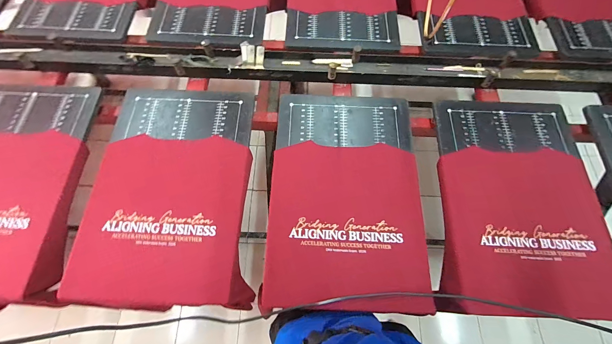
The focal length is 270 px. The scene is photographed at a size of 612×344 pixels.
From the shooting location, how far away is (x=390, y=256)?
674 mm

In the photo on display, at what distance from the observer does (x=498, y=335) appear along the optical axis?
4.636 feet

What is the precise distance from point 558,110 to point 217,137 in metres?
1.06

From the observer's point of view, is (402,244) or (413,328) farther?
(413,328)

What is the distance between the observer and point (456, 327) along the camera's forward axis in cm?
146.3

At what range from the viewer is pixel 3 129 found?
0.80 metres

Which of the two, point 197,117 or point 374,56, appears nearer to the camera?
point 197,117

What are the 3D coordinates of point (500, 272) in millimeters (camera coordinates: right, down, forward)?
(502, 260, 689)

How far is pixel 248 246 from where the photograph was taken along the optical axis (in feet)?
5.02

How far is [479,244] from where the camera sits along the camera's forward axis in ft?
2.25

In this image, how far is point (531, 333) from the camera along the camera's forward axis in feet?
4.63

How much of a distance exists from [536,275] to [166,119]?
1.14m

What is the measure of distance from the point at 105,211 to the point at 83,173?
196mm

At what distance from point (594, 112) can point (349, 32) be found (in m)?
0.83

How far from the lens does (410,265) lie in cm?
66.6

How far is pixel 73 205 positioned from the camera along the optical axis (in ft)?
2.54

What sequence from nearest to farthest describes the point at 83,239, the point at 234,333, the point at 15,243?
the point at 83,239 < the point at 15,243 < the point at 234,333

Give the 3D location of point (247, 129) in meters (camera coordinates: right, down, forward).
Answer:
(-0.177, -0.130, 0.810)

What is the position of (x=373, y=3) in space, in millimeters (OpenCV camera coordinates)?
(271, -671, 1063)

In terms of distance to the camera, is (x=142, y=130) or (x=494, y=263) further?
(x=142, y=130)

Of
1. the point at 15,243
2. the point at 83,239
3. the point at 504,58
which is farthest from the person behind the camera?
the point at 15,243

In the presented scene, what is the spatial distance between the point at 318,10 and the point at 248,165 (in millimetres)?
788

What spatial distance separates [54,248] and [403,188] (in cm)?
96.1
